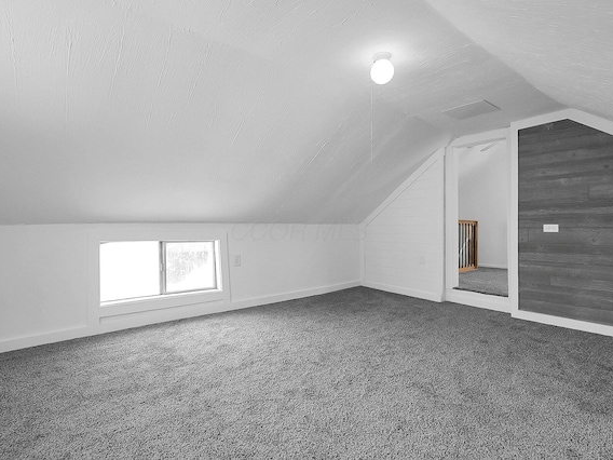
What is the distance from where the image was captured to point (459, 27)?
1.88 m

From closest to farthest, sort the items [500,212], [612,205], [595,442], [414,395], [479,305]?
[595,442], [414,395], [612,205], [479,305], [500,212]

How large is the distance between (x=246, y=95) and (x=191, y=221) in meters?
1.79

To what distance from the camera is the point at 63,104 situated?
1935 millimetres

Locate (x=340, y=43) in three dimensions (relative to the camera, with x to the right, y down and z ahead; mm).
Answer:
(211, -1166, 2029)

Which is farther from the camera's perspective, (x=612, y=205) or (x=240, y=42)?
(x=612, y=205)

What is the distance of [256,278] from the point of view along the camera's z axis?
416cm

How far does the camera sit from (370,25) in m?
1.86

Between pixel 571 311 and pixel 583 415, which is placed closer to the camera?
pixel 583 415

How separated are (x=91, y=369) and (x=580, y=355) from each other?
366 centimetres

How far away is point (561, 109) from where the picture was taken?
3252mm

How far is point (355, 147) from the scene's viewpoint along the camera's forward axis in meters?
3.51

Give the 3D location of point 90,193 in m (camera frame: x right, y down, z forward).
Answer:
(-1.84, -0.31, 2.69)

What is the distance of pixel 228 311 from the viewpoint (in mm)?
3853

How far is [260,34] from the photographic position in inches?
74.1

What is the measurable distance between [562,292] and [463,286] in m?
1.50

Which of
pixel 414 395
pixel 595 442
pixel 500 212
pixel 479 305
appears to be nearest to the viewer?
pixel 595 442

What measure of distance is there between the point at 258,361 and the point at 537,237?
3132 millimetres

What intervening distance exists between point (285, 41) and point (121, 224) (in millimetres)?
2426

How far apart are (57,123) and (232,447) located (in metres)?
2.17

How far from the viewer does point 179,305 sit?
11.6ft

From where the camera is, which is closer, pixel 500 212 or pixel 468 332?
pixel 468 332

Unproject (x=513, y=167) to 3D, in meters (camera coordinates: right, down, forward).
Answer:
(2.29, -0.69, 3.64)
